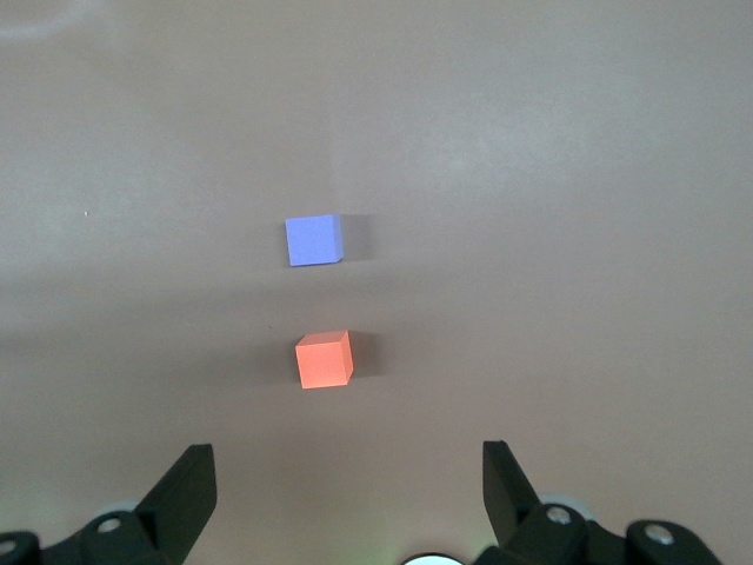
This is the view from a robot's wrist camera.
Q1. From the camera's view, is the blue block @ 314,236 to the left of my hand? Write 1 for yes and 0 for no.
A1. 1

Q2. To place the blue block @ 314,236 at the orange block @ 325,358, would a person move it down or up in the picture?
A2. Down

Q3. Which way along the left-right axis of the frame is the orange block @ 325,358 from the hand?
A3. Left

